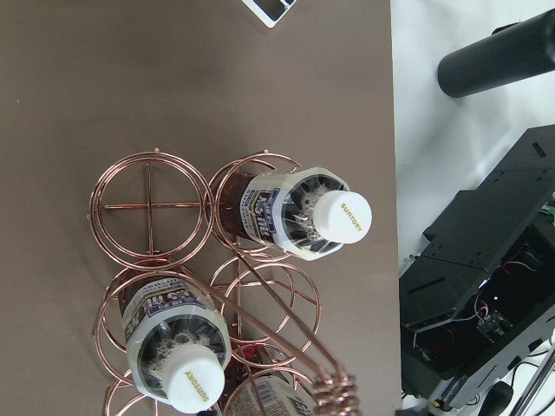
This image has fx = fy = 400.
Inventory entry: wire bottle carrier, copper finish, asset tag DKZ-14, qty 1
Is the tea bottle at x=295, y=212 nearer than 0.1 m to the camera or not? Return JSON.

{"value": false}

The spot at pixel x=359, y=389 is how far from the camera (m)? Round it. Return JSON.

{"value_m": 0.49}

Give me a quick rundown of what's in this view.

A copper-coloured wire carrier with round slots sits on a brown tabletop, holding bottles with white caps, and at least one slot is empty. Off the right side of the table there's a pale floor with a black cylindrical object and an open black casing with wires inside. The corner of a small white-edged item shows at the top.

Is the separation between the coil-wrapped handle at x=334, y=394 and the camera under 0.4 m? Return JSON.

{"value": true}

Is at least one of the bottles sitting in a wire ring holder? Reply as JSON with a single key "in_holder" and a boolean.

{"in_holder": true}

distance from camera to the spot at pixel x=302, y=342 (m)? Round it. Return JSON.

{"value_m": 0.46}

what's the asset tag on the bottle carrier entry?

DKZ-14

